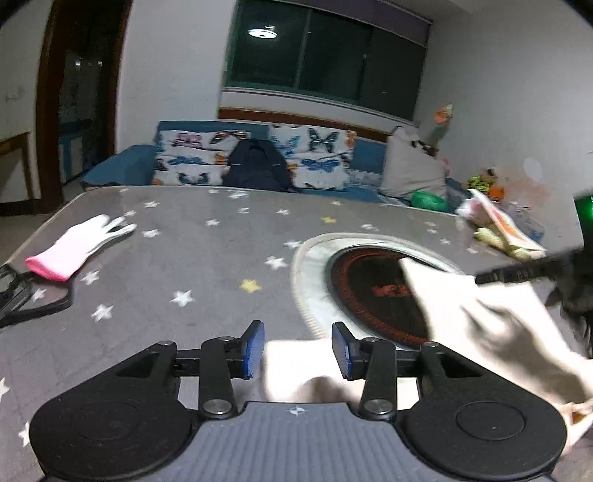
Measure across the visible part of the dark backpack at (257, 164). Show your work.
Real size ≈ 34.6 cm
Endpoints: (227, 161), (287, 167)
Size in the image = sqrt((287 - 227)^2 + (167 - 161)^2) = 60 px
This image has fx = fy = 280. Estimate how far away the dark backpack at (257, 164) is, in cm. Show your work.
Depth = focal length * real size / size in the image = 280 * 34.6 / 60 = 161.5 cm
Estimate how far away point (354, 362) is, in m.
0.10
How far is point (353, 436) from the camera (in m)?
0.05
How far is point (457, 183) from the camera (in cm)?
202.2
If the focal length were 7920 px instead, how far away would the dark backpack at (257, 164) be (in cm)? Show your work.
Depth = focal length * real size / size in the image = 7920 * 34.6 / 60 = 4567.2 cm
